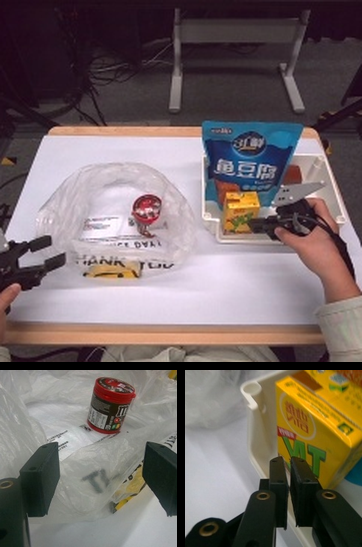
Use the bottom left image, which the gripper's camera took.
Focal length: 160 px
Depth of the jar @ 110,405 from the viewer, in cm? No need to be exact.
24 cm.

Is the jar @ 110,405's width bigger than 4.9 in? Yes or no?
No.

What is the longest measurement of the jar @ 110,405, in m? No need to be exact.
0.09 m.

